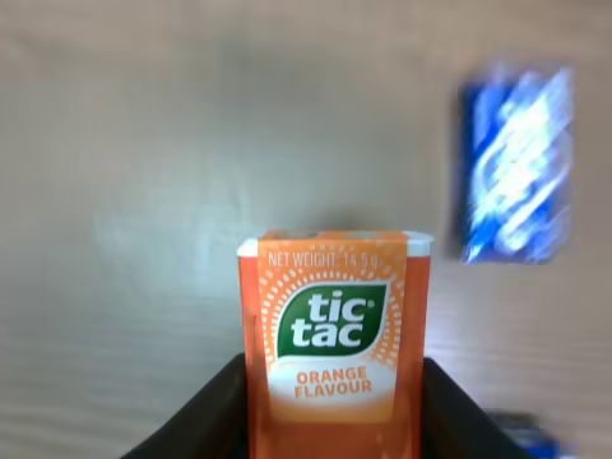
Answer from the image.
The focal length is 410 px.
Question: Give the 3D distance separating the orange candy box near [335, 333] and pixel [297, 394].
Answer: 0.014 m

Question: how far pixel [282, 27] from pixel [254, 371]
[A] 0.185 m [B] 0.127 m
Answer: [A] 0.185 m

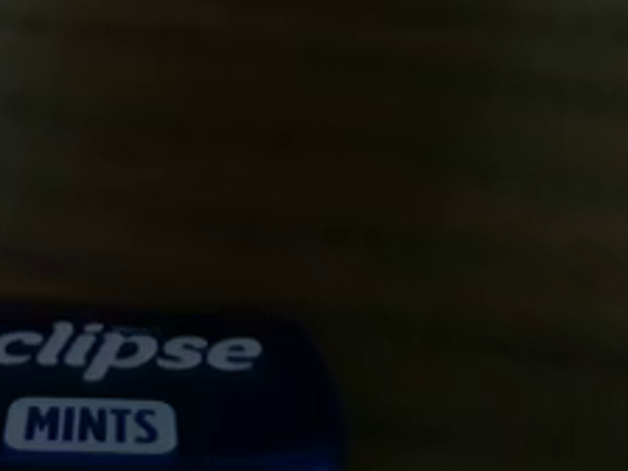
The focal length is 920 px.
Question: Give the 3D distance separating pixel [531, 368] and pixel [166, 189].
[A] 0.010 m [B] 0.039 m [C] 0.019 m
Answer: [B] 0.039 m

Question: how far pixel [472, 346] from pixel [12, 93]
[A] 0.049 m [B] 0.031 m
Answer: [A] 0.049 m

